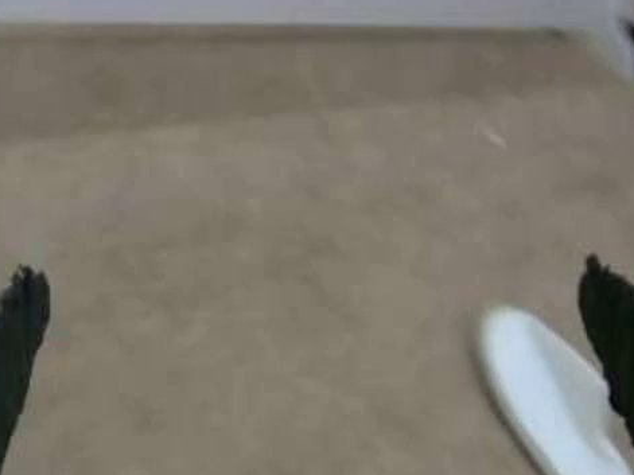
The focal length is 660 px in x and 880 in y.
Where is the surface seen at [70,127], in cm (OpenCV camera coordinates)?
(-25.4, -8.5, 66.0)

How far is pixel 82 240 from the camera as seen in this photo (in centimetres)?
56.7

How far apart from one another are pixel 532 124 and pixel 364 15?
0.302m

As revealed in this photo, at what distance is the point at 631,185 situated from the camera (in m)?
1.075

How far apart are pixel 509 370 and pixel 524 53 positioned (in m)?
0.764

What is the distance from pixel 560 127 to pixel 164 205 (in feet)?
2.427

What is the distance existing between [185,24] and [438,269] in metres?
0.394

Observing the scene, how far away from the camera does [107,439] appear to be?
0.453 metres

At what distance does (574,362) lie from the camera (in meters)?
0.621

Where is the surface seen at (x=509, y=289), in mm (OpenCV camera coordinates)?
(217, 46, 764)

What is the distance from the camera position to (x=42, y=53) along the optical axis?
2.358 ft

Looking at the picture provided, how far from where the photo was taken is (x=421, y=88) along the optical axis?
1024 millimetres

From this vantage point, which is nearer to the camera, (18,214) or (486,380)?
(18,214)

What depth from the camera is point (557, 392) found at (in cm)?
62.3

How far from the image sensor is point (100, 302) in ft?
1.742

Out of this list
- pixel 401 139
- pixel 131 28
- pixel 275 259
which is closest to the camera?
pixel 275 259

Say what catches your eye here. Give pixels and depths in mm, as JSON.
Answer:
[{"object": "slipper", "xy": [580, 444], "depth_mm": 595}]

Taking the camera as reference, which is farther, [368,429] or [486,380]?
[486,380]
